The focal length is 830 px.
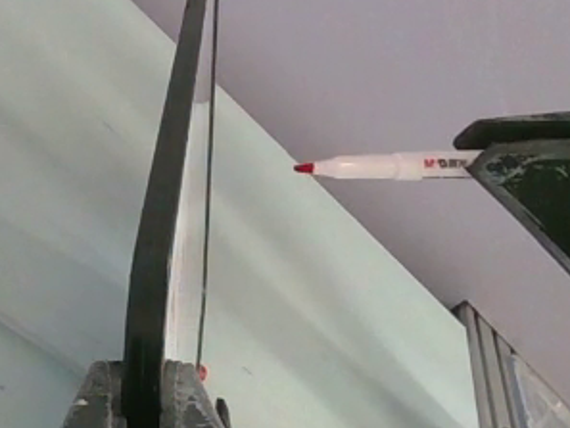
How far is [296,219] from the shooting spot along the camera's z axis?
726 millimetres

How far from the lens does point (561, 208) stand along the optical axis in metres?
0.307

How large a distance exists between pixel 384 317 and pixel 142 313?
0.617m

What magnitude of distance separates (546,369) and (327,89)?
0.392 metres

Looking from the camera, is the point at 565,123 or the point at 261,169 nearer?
the point at 565,123

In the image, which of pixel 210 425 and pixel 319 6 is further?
pixel 319 6

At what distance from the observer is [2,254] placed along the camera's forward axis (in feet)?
1.271

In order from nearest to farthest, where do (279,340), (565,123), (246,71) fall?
1. (565,123)
2. (279,340)
3. (246,71)

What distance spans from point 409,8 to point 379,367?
1.130ft

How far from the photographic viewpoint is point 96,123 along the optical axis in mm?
559

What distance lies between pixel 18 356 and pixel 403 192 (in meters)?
0.575

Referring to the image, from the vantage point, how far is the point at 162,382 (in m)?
0.121

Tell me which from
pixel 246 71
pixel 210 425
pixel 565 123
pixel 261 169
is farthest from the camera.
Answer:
pixel 246 71

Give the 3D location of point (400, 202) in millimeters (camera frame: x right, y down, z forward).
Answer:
(112, -10, 873)

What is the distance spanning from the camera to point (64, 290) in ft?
1.327

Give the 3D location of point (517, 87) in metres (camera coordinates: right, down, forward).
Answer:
(0.210, -0.115, 0.817)

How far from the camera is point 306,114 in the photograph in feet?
2.762

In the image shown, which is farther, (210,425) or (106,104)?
(106,104)

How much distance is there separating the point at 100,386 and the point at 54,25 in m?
0.545

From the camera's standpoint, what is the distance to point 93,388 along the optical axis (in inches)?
4.70

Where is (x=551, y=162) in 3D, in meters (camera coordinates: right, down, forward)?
(0.089, -0.017, 0.300)

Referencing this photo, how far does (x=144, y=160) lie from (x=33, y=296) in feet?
0.688

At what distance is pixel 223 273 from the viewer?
552 mm
